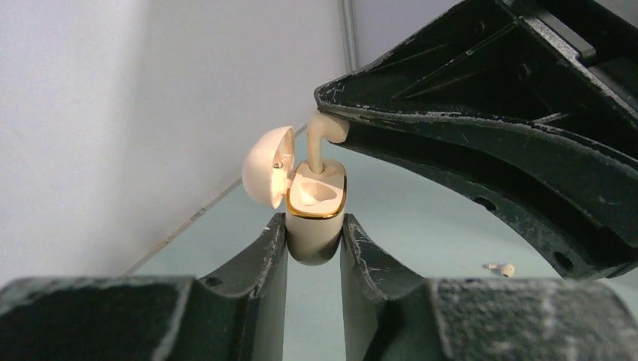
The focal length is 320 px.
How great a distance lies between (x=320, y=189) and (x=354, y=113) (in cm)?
3.4

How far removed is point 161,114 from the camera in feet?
1.747

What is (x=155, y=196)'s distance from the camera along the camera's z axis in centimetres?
56.3

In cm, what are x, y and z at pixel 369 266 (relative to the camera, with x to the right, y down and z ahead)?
(1.3, 2.3, 8.6)

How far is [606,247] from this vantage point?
0.101 meters

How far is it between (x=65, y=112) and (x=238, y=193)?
307 millimetres

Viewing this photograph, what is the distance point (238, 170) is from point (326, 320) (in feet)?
1.283

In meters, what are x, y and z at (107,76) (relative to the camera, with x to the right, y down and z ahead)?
(-0.304, -0.149, 0.457)

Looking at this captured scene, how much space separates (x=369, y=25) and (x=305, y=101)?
0.822 ft

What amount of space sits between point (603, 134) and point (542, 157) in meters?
0.015

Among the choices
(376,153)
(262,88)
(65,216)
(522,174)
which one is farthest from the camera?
(262,88)

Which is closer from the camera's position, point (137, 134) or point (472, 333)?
point (472, 333)

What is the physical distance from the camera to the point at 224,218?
602 millimetres

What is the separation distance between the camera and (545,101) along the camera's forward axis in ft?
0.343

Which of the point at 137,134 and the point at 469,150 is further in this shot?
the point at 137,134

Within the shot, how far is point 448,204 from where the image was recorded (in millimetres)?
528

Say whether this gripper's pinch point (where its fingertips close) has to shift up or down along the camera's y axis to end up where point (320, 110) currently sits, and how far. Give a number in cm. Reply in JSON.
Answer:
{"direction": "up", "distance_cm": 5.0}

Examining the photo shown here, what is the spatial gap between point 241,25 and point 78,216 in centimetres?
42.2

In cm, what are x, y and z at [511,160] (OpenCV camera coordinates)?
(6.3, -0.7, 10.6)

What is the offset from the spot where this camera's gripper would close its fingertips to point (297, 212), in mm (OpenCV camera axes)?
(-7, -8, -33)

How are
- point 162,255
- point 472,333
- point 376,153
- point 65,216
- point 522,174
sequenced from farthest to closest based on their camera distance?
1. point 162,255
2. point 65,216
3. point 376,153
4. point 522,174
5. point 472,333

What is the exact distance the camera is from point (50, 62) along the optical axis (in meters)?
0.404

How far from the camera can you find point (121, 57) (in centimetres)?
46.4

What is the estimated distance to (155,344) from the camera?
32 millimetres

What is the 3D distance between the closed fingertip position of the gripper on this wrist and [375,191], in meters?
0.443

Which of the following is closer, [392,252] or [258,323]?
[258,323]

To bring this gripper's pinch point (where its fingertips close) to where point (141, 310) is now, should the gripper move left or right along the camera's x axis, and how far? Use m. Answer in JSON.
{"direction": "left", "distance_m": 0.016}
